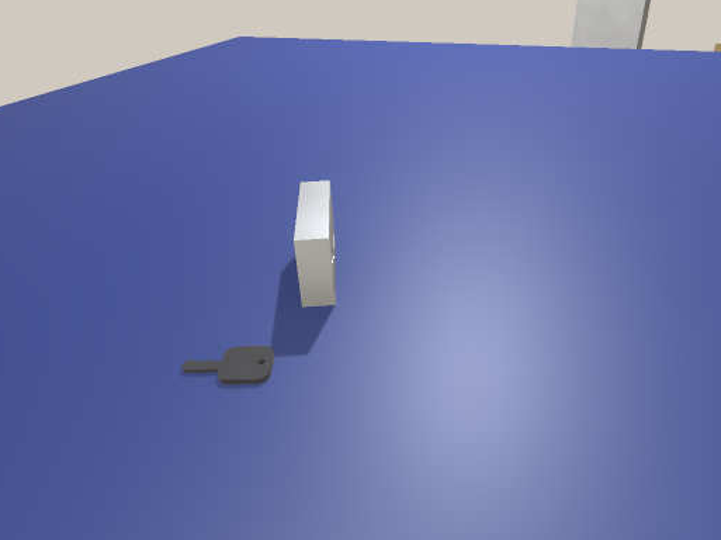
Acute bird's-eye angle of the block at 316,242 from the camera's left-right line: 88 degrees
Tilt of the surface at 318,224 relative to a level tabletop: 0 degrees
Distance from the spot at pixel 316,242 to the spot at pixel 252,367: 3.1 in
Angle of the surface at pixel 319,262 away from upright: 0 degrees
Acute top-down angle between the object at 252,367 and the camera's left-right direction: 1 degree
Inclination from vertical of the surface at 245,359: 90 degrees
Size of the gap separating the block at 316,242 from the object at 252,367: 1.7 in
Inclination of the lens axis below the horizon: 31 degrees
